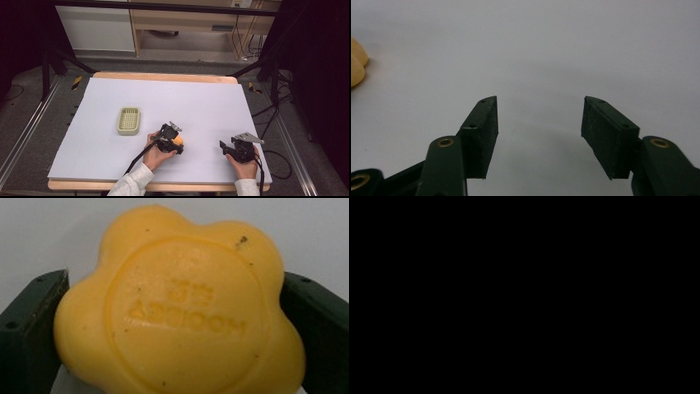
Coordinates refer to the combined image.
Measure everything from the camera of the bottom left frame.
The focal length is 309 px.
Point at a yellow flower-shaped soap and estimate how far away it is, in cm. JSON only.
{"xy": [180, 328], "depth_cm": 6.3}
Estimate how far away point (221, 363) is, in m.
0.06
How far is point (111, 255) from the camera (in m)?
0.07
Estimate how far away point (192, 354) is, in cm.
6.3
